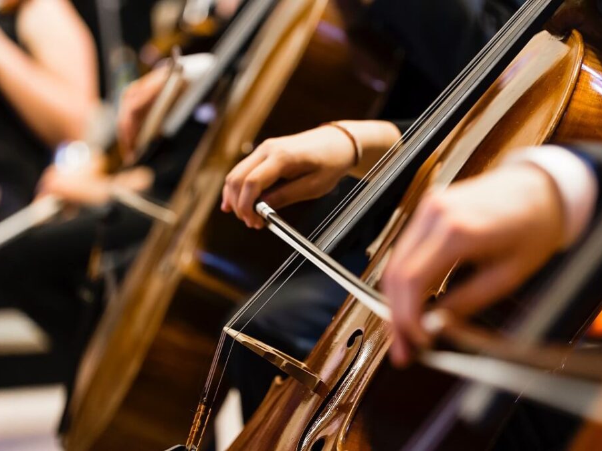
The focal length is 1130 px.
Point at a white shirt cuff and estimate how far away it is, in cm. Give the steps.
Pixel: (566, 184)
Opposite edges: (539, 146), (589, 222)
Size in pixels = sqrt((589 - 539)**2 + (222 - 146)**2) = 91 px
Physical size ~ 8.0 cm
Depth = focal length * physical size / size in pixels = 1130 * 8.0 / 91 = 99.3 cm
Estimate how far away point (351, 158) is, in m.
1.328
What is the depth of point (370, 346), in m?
1.175
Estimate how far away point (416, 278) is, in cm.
97.5
